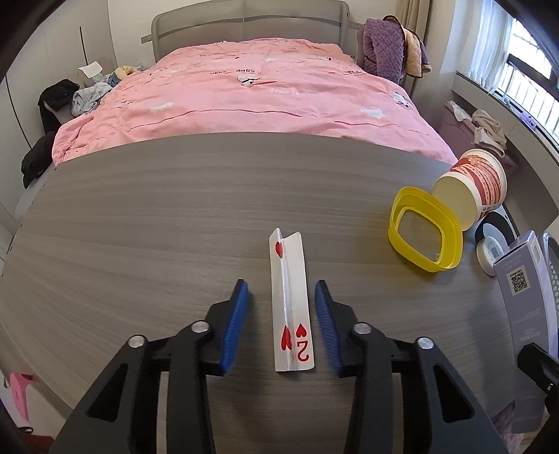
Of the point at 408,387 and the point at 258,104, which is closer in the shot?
the point at 408,387

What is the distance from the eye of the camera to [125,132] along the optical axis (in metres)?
0.41

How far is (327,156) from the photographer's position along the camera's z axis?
20.4 centimetres

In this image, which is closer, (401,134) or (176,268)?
(176,268)

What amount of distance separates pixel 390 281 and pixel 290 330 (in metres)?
0.08

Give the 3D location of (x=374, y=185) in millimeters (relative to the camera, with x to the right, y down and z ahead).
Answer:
(88, -50, 184)

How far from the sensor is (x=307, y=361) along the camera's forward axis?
0.10 metres

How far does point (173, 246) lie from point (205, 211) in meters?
0.04

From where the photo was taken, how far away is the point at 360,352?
67 millimetres

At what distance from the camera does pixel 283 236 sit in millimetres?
151

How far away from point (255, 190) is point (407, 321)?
0.504 feet

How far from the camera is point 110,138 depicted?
0.41 meters

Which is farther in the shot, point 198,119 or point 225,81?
point 225,81

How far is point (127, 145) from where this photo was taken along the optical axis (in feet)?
0.73

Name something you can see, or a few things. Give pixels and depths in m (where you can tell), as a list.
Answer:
- yellow plastic lid [425,234]: 0.156 m
- grey wooden table [140,227]: 0.152 m
- folded playing card [292,307]: 0.112 m
- red-striped paper cup [479,185]
- box [524,307]

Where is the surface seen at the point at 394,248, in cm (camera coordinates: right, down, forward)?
(8.6, 0.7, 14.5)

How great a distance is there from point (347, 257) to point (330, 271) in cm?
1.7

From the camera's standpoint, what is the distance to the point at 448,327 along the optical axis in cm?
11.2
